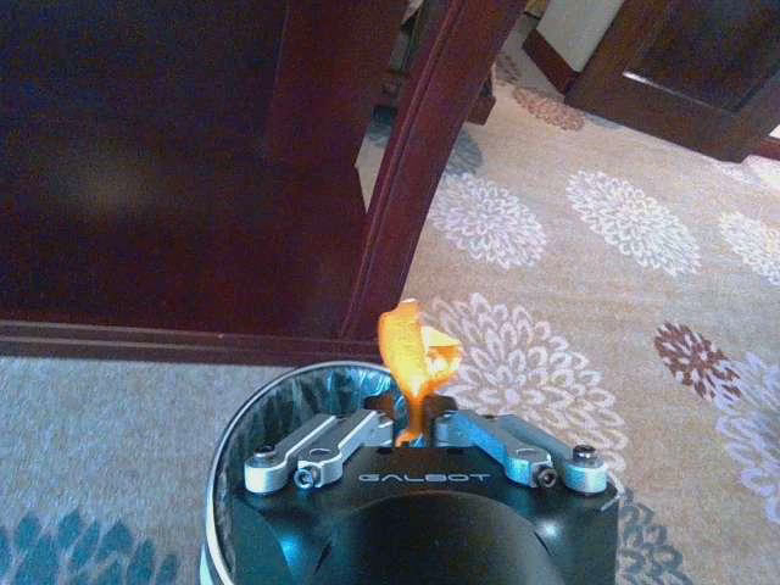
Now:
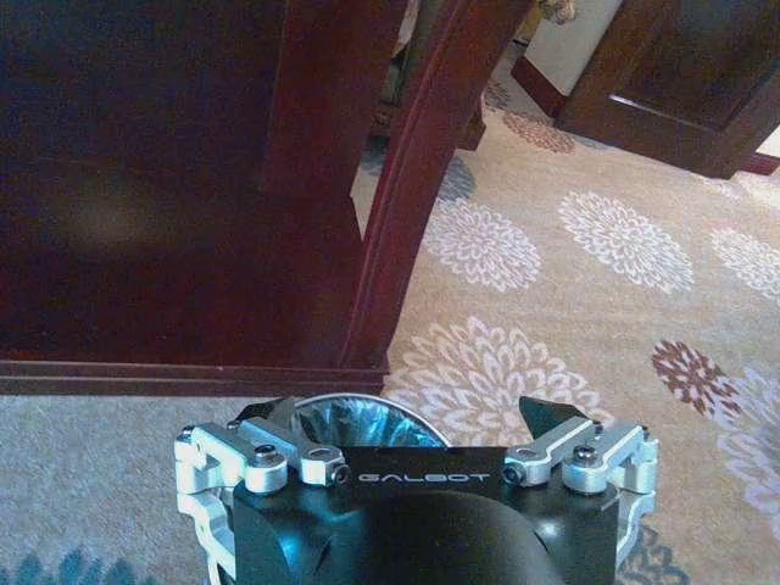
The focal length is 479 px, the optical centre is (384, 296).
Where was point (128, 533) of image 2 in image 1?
[126, 495]
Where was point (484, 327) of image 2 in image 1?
[487, 303]
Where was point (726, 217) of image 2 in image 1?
[736, 201]
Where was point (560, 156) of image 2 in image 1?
[569, 134]
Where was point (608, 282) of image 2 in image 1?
[614, 262]
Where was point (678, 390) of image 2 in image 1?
[679, 373]
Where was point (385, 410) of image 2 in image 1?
[387, 380]
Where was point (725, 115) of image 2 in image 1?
[741, 95]
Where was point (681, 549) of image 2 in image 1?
[676, 528]
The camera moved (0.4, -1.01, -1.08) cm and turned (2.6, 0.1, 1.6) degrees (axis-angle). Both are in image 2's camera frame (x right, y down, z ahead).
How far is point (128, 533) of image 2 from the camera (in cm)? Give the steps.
In image 1: (126, 495)
Lens distortion: small
Corrected for the turn = (126, 495) rotated by (-2.6, -0.1, -1.6) degrees = (126, 529)
Parallax in y = 529 - 533 = -4 px, too small to triangulate
Depth by eye: about 54.2 cm
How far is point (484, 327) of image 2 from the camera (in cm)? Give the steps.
In image 1: (487, 303)
Lens distortion: small
Corrected for the turn = (487, 303) rotated by (-2.6, -0.1, -1.6) degrees = (487, 322)
Parallax in y = 322 - 327 = -5 px, too small to triangulate
Depth by eye: about 96.4 cm
